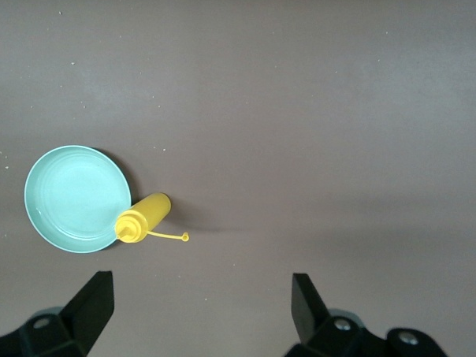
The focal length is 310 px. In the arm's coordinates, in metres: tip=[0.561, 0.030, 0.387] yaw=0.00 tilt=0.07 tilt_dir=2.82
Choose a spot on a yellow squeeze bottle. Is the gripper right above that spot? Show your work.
Yellow squeeze bottle: at (137, 222)
Going straight down, the gripper lands at: (232, 182)
Offset right in the image ≈ -0.122 m
Offset up in the image ≈ -0.033 m
Image right, in the arm's axes = (cos(yaw), sin(yaw)) = (cos(0.00), sin(0.00)) = (1.000, 0.000)
Image up, in the arm's axes = (-sin(yaw), cos(yaw)) = (0.000, 1.000)
Move = offset right × image right + offset up × image up = -0.122 × (1.000, 0.000) + (-0.033) × (0.000, 1.000) = (-0.122, -0.033) m
Target = tip + move = (0.561, 0.030) + (-0.122, -0.033) = (0.439, -0.003) m
Distance to move = √((-0.122)² + (-0.033)²) = 0.126 m
Lined up (within 0.02 m)? 0.126 ≥ 0.02, so no
